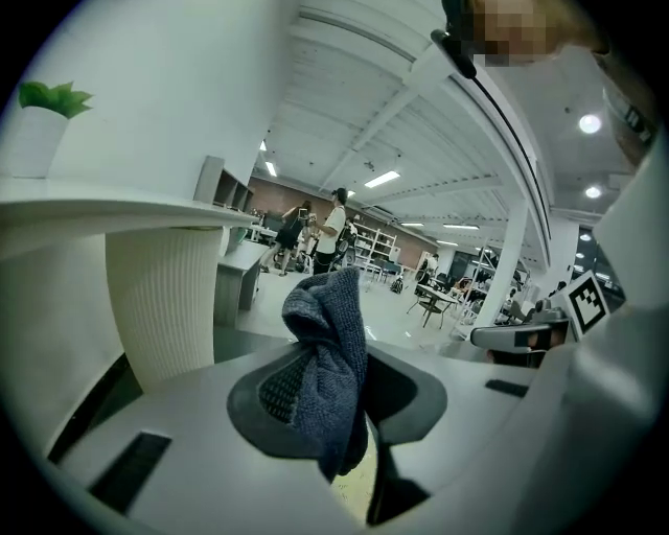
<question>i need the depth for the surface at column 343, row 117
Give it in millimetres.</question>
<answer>1912</answer>
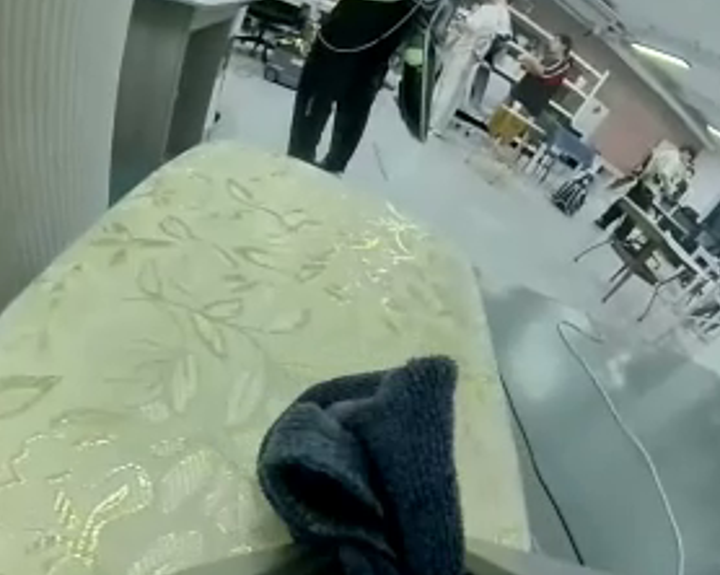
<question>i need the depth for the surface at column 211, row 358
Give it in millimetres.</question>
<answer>144</answer>
